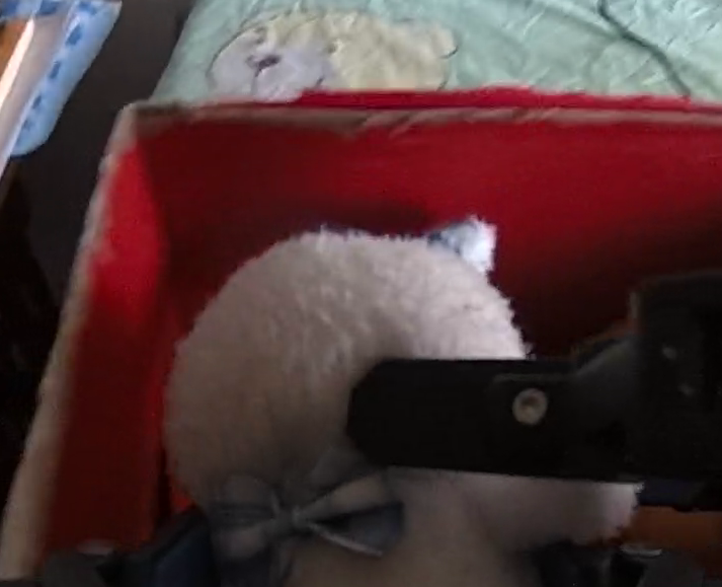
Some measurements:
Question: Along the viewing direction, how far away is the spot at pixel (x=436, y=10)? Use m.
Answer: ~0.501 m

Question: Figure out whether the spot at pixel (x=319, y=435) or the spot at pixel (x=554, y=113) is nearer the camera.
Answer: The spot at pixel (x=319, y=435)

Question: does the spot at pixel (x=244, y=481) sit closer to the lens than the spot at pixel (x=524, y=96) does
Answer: Yes

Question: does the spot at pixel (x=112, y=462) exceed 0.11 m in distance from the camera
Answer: Yes

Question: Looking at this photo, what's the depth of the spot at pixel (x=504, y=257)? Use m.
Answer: ~0.249 m

